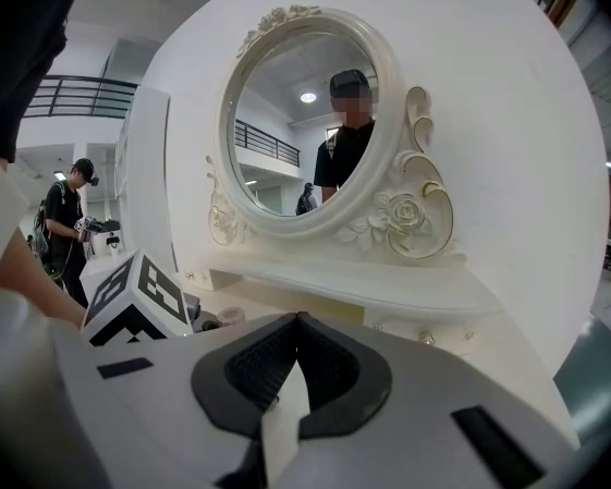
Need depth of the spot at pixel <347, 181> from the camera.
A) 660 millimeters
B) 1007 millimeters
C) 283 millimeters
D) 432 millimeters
C) 283 millimeters
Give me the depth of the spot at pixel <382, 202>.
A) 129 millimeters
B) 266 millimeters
B) 266 millimeters
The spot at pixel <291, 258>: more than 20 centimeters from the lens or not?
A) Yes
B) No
A) Yes
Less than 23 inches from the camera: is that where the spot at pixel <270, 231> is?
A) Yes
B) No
A) Yes
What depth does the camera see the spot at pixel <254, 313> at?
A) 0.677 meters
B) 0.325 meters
B) 0.325 meters
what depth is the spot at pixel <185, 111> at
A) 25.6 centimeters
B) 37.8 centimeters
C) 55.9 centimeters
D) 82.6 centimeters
C) 55.9 centimeters
